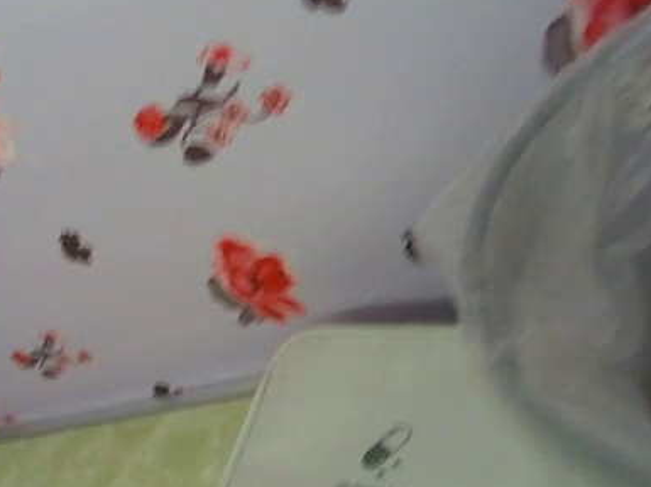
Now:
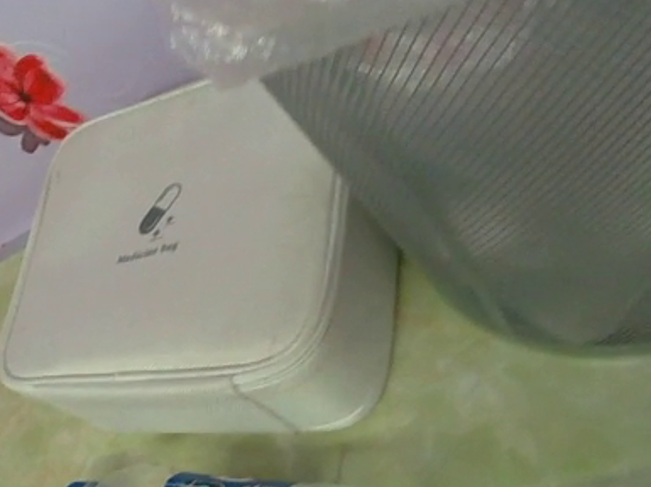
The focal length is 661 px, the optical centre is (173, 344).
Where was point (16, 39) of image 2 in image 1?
[263, 240]
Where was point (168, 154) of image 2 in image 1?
[399, 393]
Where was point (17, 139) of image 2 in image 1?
[236, 313]
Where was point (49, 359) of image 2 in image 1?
out of view
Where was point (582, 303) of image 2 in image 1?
out of view
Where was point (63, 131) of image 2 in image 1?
[281, 315]
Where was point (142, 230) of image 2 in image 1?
[366, 464]
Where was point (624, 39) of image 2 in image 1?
out of view
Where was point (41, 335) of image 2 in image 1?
out of view
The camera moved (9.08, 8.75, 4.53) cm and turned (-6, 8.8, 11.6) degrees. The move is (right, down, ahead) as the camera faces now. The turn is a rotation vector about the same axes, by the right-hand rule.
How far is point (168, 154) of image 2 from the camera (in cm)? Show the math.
Same point in image 1: (399, 393)
Lens distortion: small
With the camera's turn undone = (399, 393) rotated by (6, -8.8, -11.6) degrees = (289, 289)
Shift in y = 289 − 154 = 135 px
Pixels from centre = 289 − 344 = -55 px
Depth = (focal length × move down − pixels from centre × move ahead) ÷ shift = (661 × 8.75 − (-55) × 4.53) ÷ 135 = (5783.75 − (-249.15)) ÷ 135 = 6032.9 ÷ 135 = 44.7 cm
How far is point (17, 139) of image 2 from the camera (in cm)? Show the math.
Same point in image 1: (236, 313)
Lens distortion: small
With the camera's turn undone = (236, 313) rotated by (6, -8.8, -11.6) degrees = (120, 242)
Shift in x = 120 − 17 = 103 px
Pixels from centre = 120 − 173 = -53 px
Depth = (focal length × move right − pixels from centre × move ahead) ÷ shift = (661 × 9.08 − (-53) × 4.53) ÷ 103 = (6001.88 − (-240.09)) ÷ 103 = 6241.97 ÷ 103 = 60.6 cm
